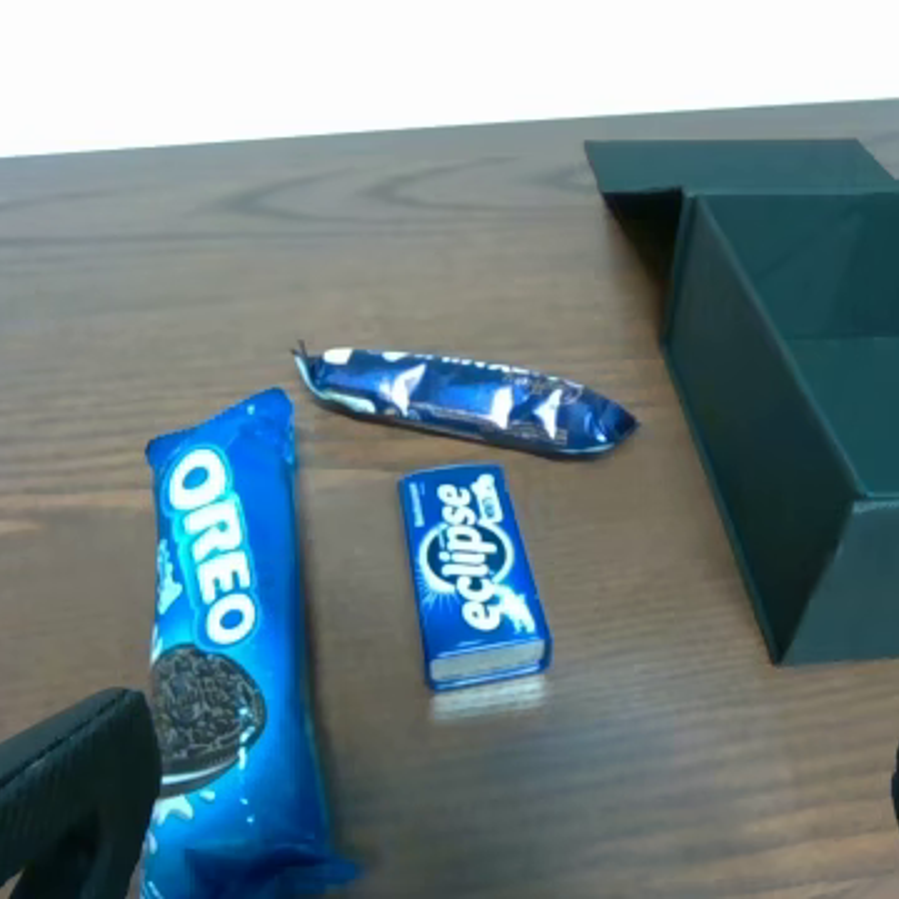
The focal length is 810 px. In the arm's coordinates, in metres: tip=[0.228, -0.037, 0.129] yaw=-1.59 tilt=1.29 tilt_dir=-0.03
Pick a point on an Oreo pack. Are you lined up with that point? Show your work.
Oreo pack: pixel (240, 827)
Spot straight below the gripper: below the image
Error right in the image ~ -0.061 m
Error up in the image ~ 0.031 m
Image right, in the arm's axes = (cos(yaw), sin(yaw)) = (cos(-1.59), sin(-1.59)) = (-0.019, -1.000)
Image up, in the arm's axes = (-sin(yaw), cos(yaw)) = (1.000, -0.019)
Move = error right * image right + error up * image up = -0.061 * (-0.019, -1.000) + 0.031 * (1.000, -0.019) = (0.032, 0.060) m
Goal = tip + move = (0.228, -0.037) + (0.032, 0.060) = (0.260, 0.023) m
Length of the move = sqrt(0.032**2 + 0.060**2) = 0.068 m
Lined up (within 0.02 m)? 0.068 >= 0.02, so no
